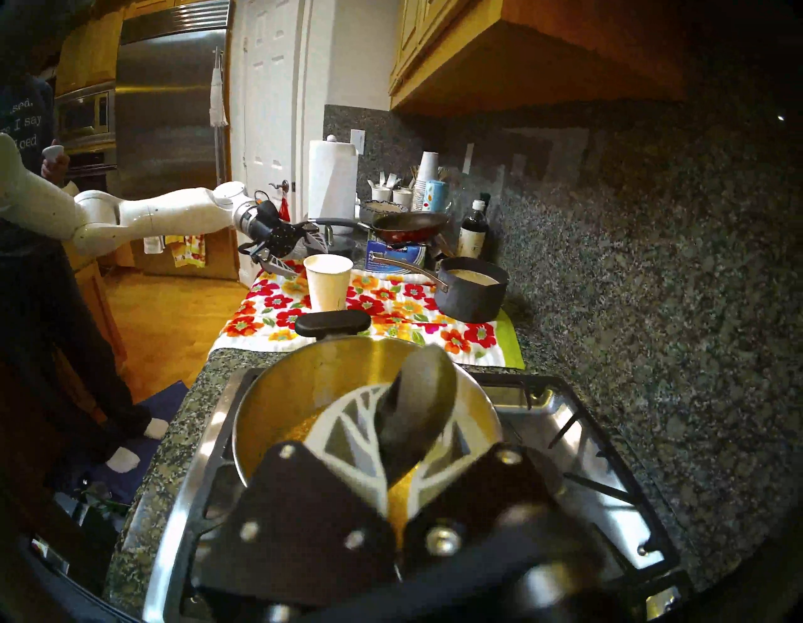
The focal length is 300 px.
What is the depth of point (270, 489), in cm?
6.5
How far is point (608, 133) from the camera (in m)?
0.450
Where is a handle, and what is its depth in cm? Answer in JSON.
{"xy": [380, 258], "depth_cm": 61.7}
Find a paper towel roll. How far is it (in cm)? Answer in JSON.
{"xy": [333, 161], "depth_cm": 90.3}
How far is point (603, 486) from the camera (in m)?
0.300
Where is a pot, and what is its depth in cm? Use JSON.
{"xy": [466, 301], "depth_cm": 60.2}
